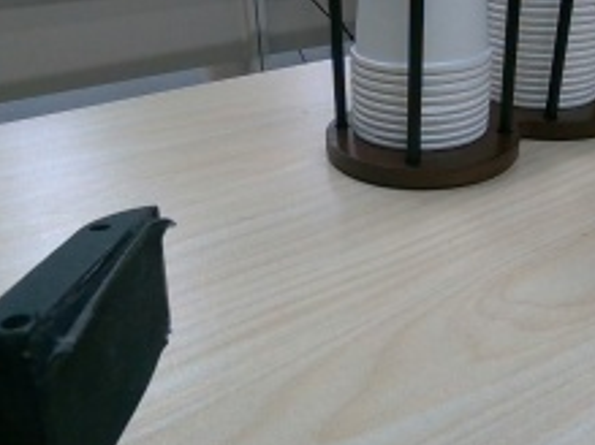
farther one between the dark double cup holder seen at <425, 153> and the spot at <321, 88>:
The spot at <321, 88>.
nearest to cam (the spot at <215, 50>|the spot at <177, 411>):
The spot at <177, 411>.
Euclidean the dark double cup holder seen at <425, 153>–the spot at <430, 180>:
0.7 inches.
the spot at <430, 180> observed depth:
11.0 inches.
